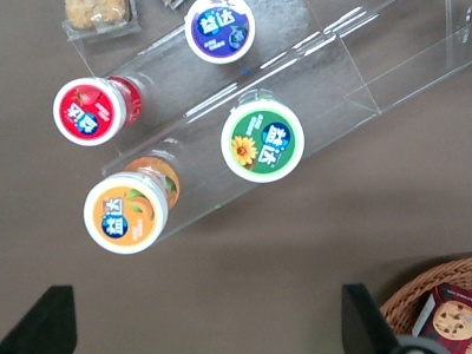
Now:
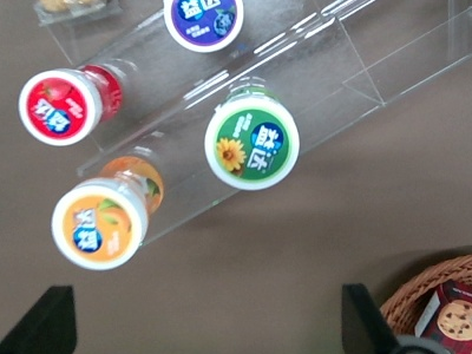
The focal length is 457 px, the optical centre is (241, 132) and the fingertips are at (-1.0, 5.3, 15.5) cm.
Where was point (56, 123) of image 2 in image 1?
[85, 125]
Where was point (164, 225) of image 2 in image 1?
[181, 220]
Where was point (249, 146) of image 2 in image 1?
[260, 143]
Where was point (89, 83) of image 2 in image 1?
[115, 90]
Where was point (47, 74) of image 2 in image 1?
[79, 82]
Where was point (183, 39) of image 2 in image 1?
[201, 52]
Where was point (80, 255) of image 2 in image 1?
[108, 240]
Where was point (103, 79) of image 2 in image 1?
[126, 88]
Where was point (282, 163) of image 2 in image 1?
[289, 159]
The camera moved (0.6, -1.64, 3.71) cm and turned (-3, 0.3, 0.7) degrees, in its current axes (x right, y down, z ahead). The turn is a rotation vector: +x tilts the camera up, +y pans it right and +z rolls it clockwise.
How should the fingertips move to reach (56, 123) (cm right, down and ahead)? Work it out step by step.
Same point in image 1: (85, 125)
Lens distortion: small
Without the rotation = (85, 125) rotated by (3, -0.3, -0.7) degrees = (82, 103)
Disparity in x = 82 - 56 = 26 px
Pixels from centre = 82 - 241 = -159 px
Depth = (focal length * move right - pixels from centre * move ahead) / disparity = (457 * 0.6 - (-159) * 3.71) / 26 = (274.2 - (-589.89)) / 26 = 864.09 / 26 = 33.2 cm
Right of the camera ≈ -13.6 cm
Down from the camera ≈ -0.7 cm
From the fingertips = (right, down, depth) - fingertips = (-13.6, -0.7, 33.2) - (-1.0, 5.3, 15.5) = (-12.6, -6.0, 17.7) cm
Would closing now pinch that exact spot? no
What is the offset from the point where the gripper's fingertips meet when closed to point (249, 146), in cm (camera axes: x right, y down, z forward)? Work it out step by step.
Same point in image 1: (260, 143)
Lens distortion: small
Without the rotation = (260, 143) rotated by (3, -0.3, -0.7) degrees = (258, 119)
Disparity in y = 119 - 146 = -27 px
Pixels from centre = 119 - 132 = -13 px
Depth = (focal length * move down - pixels from centre * move ahead) / disparity = (457 * (-1.64) - (-13) * 3.71) / (-27) = (-749.48 - (-48.23)) / (-27) = -701.25 / (-27) = 26.0 cm
Right of the camera = (x - centre x) * depth / focal length = (249 - 241) * 26.0 / 457 = 0.5 cm
Down from the camera = (y - centre y) * depth / focal length = (146 - 132) * 26.0 / 457 = 0.8 cm
From the fingertips = (right, down, depth) - fingertips = (0.5, 0.8, 26.0) - (-1.0, 5.3, 15.5) = (1.5, -4.5, 10.5) cm
Would closing now pinch that exact spot? no
